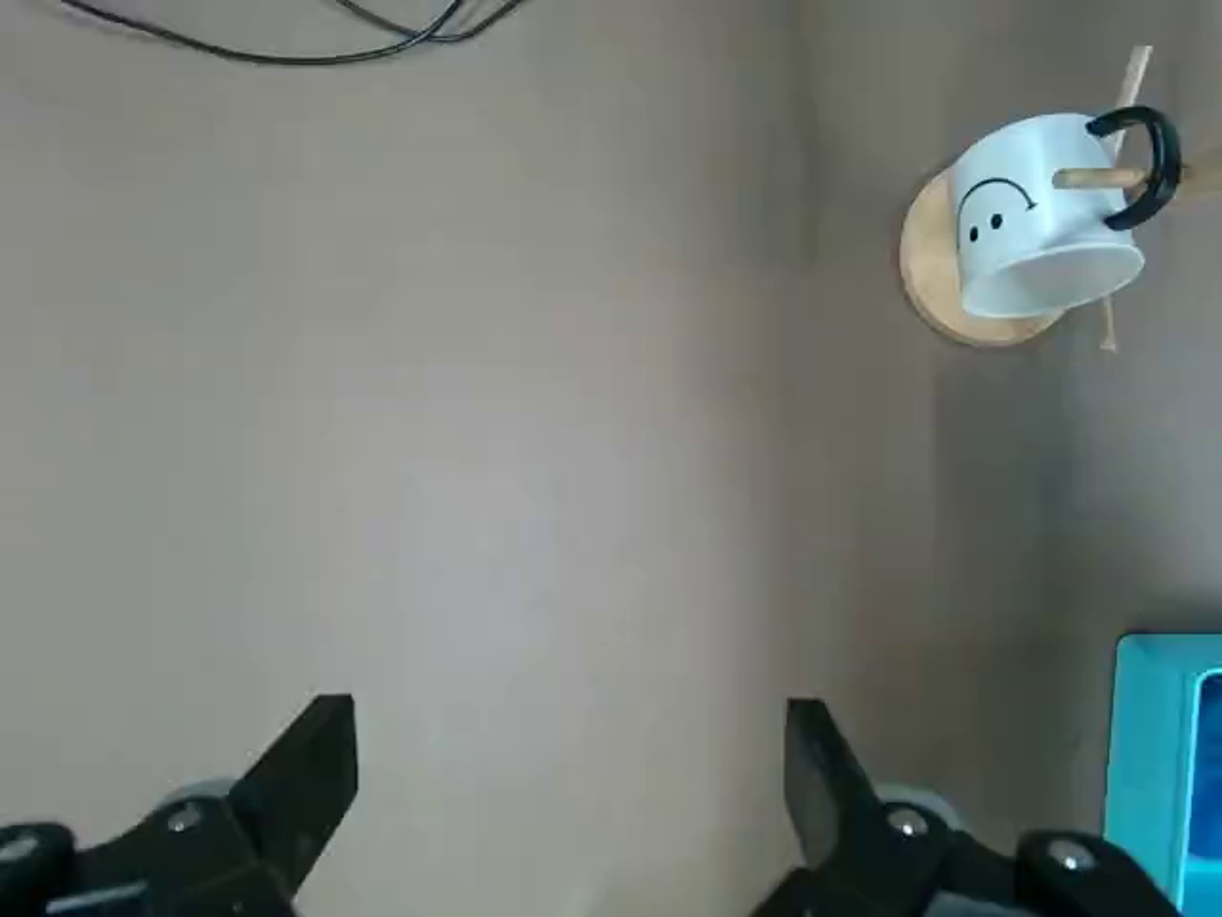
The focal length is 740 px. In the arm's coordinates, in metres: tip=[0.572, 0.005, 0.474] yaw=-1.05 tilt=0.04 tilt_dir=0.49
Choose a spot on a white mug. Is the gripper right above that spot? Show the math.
White mug: at (1045, 249)
Going straight down, the gripper lands at: (613, 480)
Error right in the image ≈ 0.236 m
Error up in the image ≈ 0.147 m
Image right, in the arm's axes = (cos(yaw), sin(yaw)) = (cos(-1.05), sin(-1.05)) = (0.498, -0.867)
Image up, in the arm's axes = (-sin(yaw), cos(yaw)) = (0.867, 0.498)
Move = error right · image right + error up · image up = 0.236 · (0.498, -0.867) + 0.147 · (0.867, 0.498) = (0.245, -0.131) m
New position = tip + move = (0.572, 0.005) + (0.245, -0.131) = (0.817, -0.126) m
Length of the move = √(0.245² + (-0.131)²) = 0.278 m
Lined up (within 0.02 m)? 0.278 ≥ 0.02, so no
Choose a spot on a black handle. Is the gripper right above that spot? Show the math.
Black handle: at (1165, 176)
Going straight down, the gripper lands at: (613, 480)
Error right in the image ≈ 0.279 m
Error up in the image ≈ 0.178 m
Image right, in the arm's axes = (cos(yaw), sin(yaw)) = (cos(-1.05), sin(-1.05)) = (0.498, -0.867)
Image up, in the arm's axes = (-sin(yaw), cos(yaw)) = (0.867, 0.498)
Move = error right · image right + error up · image up = 0.279 · (0.498, -0.867) + 0.178 · (0.867, 0.498) = (0.293, -0.153) m
New position = tip + move = (0.572, 0.005) + (0.293, -0.153) = (0.865, -0.148) m
Length of the move = √(0.293² + (-0.153)²) = 0.331 m
Lined up (within 0.02 m)? 0.331 ≥ 0.02, so no
